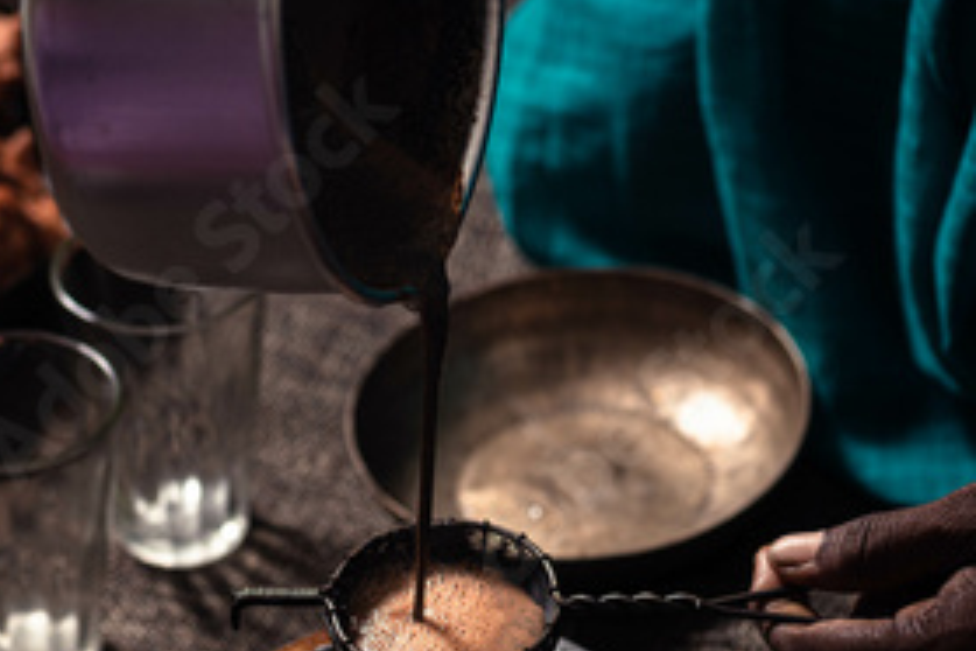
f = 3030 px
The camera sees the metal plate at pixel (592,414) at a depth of 117cm.
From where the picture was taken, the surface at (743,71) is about 111cm away.
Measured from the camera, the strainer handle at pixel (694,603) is 88cm away.
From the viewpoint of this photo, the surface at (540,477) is 114cm away.
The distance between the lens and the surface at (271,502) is 114cm.
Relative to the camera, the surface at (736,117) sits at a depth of 112cm.
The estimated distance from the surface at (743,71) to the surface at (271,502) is 23cm.
